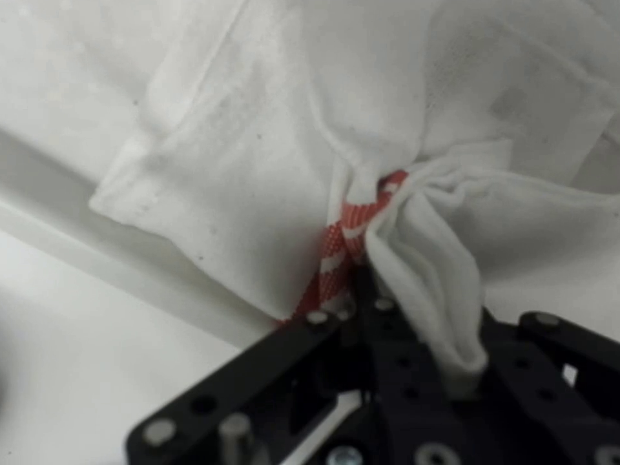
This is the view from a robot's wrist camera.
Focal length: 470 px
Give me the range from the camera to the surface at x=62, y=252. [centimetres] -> Looks like 15.9 cm.
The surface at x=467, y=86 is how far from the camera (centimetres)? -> It's roughly 15.4 cm from the lens.
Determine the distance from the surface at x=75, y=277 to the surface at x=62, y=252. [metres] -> My estimate is 0.023 m.
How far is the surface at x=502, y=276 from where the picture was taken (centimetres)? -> The depth is 17.3 cm.
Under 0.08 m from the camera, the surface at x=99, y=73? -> nope
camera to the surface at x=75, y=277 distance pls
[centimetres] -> Roughly 18.0 cm.
